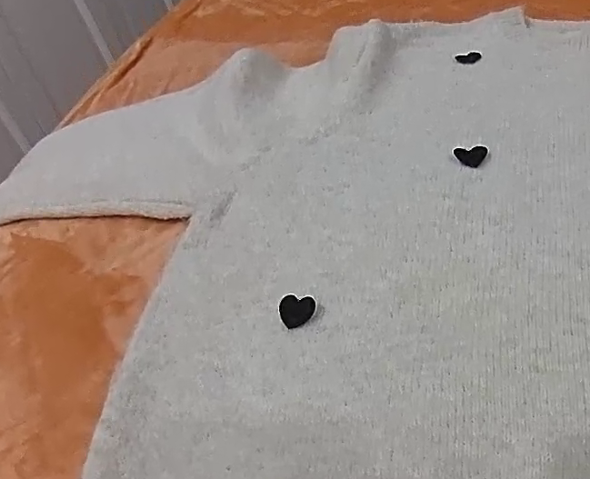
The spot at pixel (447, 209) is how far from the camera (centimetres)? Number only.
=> 29.0
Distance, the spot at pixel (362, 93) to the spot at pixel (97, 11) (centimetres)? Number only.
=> 138.1
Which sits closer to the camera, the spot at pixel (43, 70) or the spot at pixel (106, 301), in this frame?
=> spot at pixel (106, 301)
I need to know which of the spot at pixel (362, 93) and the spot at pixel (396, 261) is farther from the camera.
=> spot at pixel (362, 93)
